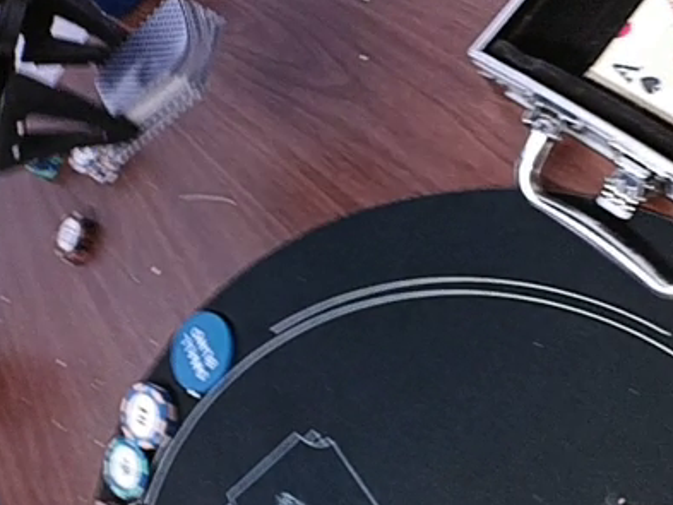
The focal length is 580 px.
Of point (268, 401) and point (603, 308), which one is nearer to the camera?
point (603, 308)

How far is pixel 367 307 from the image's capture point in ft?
0.964

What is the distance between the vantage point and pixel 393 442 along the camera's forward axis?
10.36 inches

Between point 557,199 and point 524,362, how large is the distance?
0.074 metres

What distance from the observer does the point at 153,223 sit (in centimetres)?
41.2

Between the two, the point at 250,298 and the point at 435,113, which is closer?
the point at 435,113

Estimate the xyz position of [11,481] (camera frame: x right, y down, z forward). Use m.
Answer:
(-0.283, 0.199, 0.425)

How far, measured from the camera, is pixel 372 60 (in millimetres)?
349

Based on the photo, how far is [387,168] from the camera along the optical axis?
0.316 metres

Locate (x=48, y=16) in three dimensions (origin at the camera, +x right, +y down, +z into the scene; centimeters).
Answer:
(-15.5, -12.4, 26.7)

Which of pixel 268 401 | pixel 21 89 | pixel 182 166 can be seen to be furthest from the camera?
pixel 182 166

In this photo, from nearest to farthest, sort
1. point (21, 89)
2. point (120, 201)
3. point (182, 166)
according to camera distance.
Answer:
1. point (21, 89)
2. point (182, 166)
3. point (120, 201)

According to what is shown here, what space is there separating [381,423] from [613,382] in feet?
0.360

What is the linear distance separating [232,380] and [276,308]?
0.049 metres

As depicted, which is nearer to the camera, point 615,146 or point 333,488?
point 615,146

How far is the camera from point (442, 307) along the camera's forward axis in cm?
27.2

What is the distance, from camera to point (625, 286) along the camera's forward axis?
0.228 metres

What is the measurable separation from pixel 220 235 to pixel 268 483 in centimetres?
15.9

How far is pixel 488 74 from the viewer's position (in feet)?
0.905

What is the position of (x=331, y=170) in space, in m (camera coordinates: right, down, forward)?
(-0.003, -0.048, 0.338)

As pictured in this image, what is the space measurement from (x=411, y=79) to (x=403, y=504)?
231 millimetres

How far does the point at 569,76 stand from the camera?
0.232m

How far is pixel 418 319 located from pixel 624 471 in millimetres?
120
